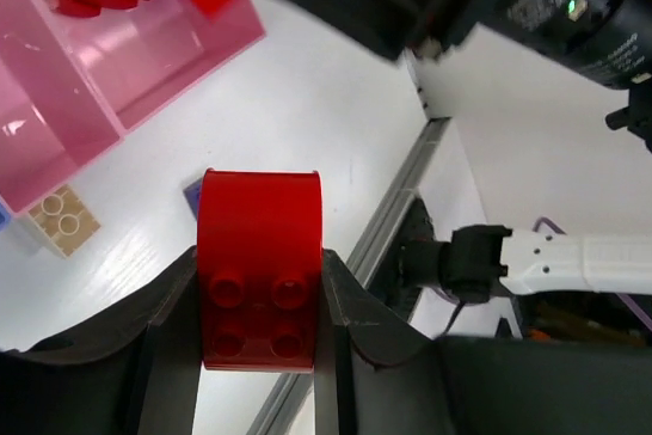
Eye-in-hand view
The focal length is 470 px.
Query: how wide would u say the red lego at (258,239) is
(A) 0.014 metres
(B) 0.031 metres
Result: B
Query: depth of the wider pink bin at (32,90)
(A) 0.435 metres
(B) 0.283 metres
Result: B
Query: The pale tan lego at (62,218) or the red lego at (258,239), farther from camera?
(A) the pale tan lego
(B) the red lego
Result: A
